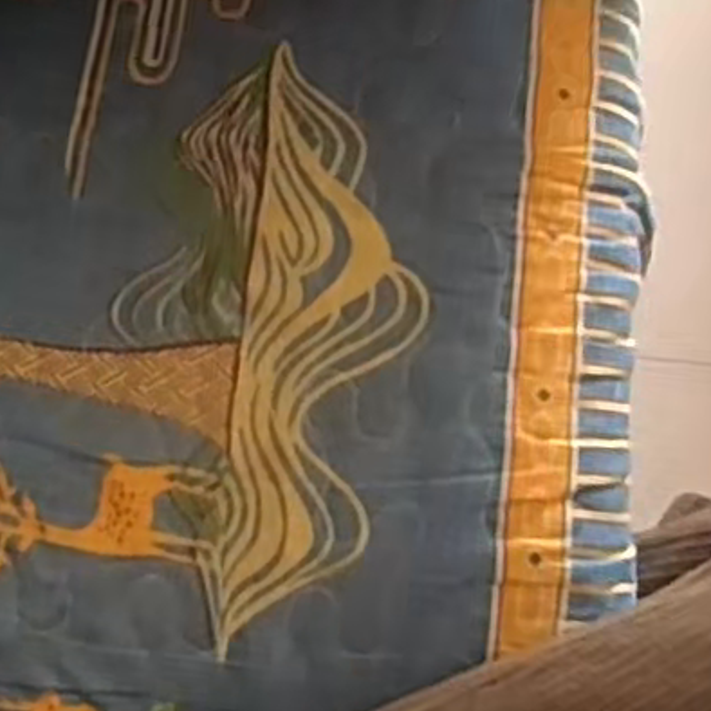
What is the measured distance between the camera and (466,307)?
1.582 feet

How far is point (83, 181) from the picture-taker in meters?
0.475

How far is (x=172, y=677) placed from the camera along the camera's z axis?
0.464m

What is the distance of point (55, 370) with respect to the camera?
0.459m

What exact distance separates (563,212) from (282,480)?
164 millimetres

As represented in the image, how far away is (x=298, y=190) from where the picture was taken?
48.3cm

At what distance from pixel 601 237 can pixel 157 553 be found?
0.744 feet

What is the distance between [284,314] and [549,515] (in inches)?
5.31

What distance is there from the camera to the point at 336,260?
0.481 metres

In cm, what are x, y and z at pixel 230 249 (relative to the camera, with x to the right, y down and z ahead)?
(-5.3, -4.4, 47.7)

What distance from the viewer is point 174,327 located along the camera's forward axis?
1.540 ft

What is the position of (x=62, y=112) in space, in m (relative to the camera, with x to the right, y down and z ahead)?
(-0.126, -0.104, 0.480)

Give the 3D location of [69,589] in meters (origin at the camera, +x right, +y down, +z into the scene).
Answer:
(-0.113, 0.091, 0.453)

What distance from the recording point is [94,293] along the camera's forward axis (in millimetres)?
465

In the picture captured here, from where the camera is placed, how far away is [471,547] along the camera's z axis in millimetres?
479

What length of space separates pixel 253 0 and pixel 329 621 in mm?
269

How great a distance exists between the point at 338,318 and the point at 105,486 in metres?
0.116

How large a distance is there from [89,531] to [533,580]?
0.179 m
